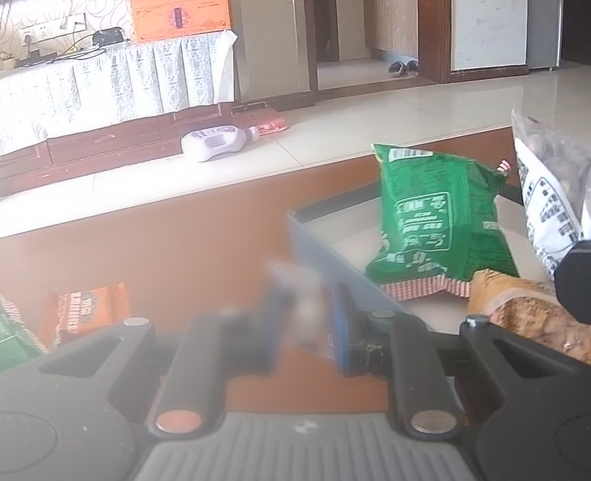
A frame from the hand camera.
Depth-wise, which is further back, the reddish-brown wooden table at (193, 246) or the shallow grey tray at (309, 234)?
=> The reddish-brown wooden table.
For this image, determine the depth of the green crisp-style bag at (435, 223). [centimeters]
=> 25.3cm.
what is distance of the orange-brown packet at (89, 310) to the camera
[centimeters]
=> 26.9cm.
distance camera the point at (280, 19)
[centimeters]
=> 208.3cm.
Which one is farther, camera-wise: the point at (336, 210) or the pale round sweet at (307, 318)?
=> The point at (336, 210).
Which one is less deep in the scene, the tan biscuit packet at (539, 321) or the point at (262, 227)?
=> The tan biscuit packet at (539, 321).
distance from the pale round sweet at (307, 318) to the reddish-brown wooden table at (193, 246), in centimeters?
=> 24.4cm.
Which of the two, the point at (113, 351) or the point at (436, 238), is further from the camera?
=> The point at (436, 238).
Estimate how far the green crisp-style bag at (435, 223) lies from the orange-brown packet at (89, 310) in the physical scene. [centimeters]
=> 23.3cm.
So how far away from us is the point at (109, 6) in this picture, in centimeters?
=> 177.7cm.
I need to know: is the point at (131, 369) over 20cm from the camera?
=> No.
